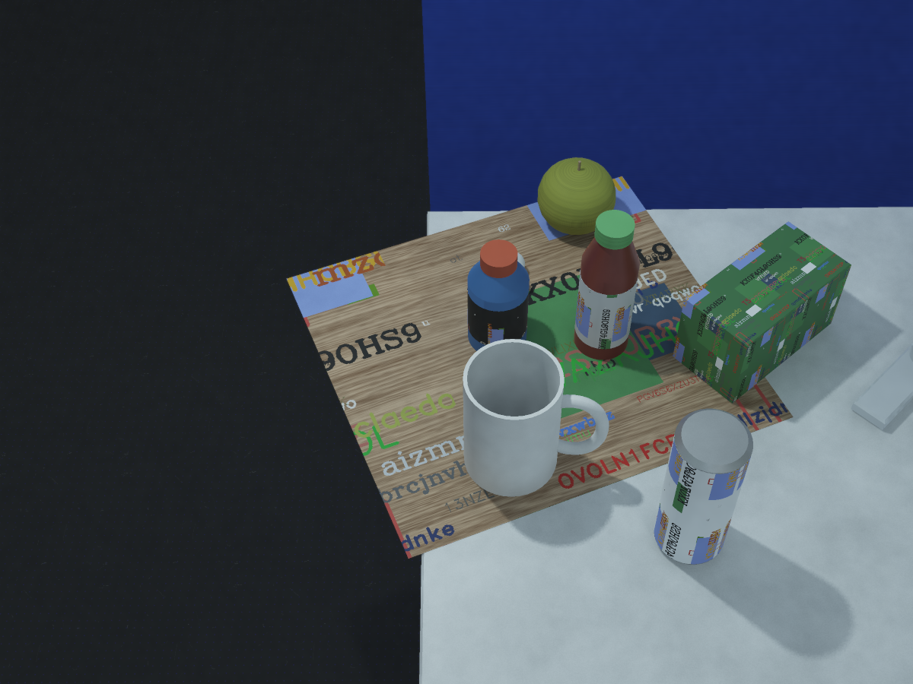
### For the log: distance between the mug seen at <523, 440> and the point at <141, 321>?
Around 116.0 cm.

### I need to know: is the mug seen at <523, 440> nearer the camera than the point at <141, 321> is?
Yes.

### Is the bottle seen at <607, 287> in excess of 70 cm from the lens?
Yes.

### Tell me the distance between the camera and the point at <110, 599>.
Around 163.7 cm.

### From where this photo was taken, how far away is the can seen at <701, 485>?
Around 84.4 cm.

